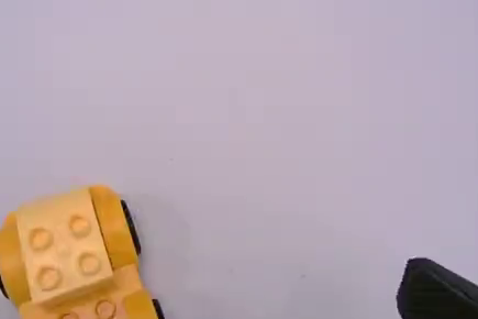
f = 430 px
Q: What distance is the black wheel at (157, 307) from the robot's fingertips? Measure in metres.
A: 0.097 m.
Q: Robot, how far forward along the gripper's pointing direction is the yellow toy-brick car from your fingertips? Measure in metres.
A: 0.064 m.
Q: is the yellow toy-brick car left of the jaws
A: Yes.
